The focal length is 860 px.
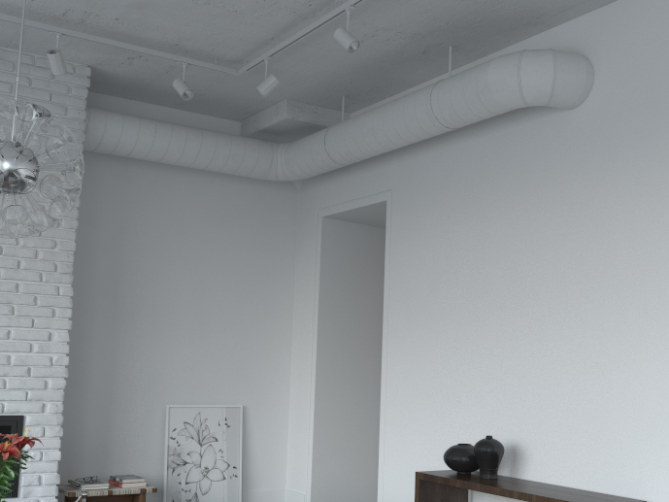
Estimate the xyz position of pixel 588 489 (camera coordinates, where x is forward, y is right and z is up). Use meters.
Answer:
(4.41, 1.33, -1.25)

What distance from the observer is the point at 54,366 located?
18.9ft

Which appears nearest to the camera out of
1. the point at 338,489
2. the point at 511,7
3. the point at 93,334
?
the point at 511,7

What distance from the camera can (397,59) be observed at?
5.65 metres

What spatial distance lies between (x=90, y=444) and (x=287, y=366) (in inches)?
67.3

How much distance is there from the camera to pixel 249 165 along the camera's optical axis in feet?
22.2

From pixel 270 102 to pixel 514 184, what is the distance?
233 cm

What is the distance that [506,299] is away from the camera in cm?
510

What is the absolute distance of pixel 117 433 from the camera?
6.50 m

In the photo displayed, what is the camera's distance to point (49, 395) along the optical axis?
5699mm

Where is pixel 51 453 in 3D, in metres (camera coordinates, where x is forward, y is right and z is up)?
(5.68, -1.83, -1.32)

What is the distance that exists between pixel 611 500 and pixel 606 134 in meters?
1.90

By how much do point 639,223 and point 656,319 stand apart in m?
0.50

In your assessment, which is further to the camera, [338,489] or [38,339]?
[338,489]

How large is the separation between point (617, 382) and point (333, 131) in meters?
2.84

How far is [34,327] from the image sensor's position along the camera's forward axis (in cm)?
570

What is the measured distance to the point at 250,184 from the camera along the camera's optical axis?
7.27 metres

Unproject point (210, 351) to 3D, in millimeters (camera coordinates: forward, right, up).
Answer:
(6943, -991, -801)

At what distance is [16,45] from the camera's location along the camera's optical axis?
574 cm

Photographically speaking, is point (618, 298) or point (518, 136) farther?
point (518, 136)

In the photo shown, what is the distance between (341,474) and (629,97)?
395 cm

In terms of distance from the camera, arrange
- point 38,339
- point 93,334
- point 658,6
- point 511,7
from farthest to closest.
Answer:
point 93,334 → point 38,339 → point 511,7 → point 658,6

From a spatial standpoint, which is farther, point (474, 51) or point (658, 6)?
point (474, 51)
